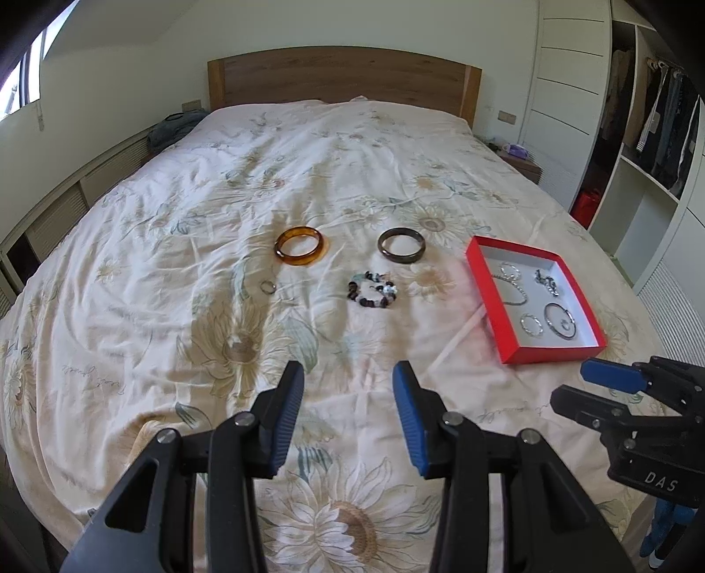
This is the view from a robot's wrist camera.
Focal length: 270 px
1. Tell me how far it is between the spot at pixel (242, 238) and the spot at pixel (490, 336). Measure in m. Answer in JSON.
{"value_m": 0.387}
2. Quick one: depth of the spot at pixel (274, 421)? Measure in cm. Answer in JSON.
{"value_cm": 7.8}
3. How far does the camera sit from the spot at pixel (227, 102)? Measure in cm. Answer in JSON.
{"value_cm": 138.4}
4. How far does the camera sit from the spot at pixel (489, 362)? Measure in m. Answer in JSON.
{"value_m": 0.287}
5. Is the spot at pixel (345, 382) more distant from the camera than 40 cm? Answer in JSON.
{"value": false}
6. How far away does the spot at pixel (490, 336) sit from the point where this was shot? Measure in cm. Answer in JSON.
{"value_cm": 31.7}
